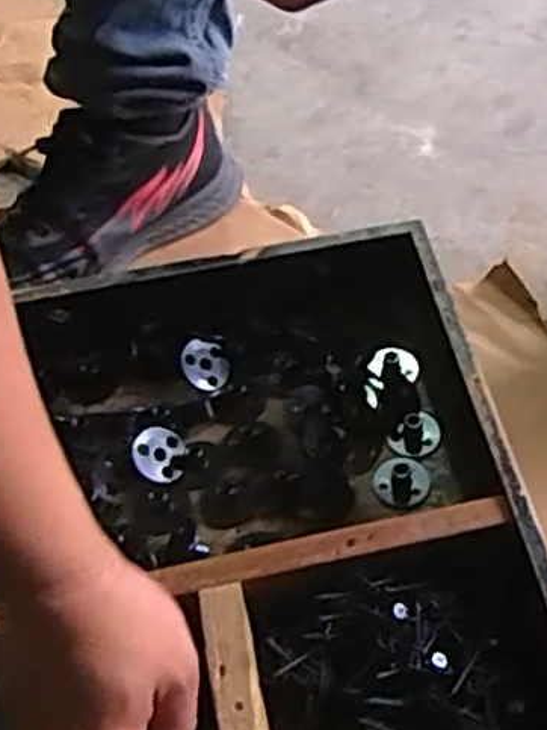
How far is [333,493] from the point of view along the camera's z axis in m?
0.557

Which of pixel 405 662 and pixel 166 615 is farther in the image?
pixel 405 662

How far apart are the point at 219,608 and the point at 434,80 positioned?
0.588 metres

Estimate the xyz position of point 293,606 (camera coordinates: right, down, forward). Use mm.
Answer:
(11, 131, 475)

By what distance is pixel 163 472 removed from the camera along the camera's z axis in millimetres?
574

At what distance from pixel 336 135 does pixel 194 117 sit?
6.52 inches

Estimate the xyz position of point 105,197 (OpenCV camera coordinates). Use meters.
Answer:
(-0.123, -0.123, 0.693)

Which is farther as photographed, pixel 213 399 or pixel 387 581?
pixel 213 399

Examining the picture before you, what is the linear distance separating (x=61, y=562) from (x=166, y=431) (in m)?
0.220

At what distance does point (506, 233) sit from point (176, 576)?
411 mm

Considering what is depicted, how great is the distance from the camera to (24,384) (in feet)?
1.151

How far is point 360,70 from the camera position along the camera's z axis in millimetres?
889

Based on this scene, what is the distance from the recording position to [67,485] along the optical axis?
0.368m

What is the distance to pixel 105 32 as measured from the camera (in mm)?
615

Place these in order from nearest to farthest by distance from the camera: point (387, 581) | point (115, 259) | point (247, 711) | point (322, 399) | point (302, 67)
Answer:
point (247, 711) → point (387, 581) → point (322, 399) → point (115, 259) → point (302, 67)

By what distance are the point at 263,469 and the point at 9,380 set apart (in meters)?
0.256

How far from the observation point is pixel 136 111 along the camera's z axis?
2.110ft

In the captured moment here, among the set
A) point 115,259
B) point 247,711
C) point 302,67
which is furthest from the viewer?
point 302,67

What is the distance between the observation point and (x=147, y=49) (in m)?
0.635

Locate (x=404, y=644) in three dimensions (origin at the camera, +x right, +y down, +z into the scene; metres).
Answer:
(0.068, 0.146, 0.452)

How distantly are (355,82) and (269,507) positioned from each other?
0.486 meters

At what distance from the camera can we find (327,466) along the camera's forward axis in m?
0.570

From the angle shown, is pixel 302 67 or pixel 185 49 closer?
pixel 185 49
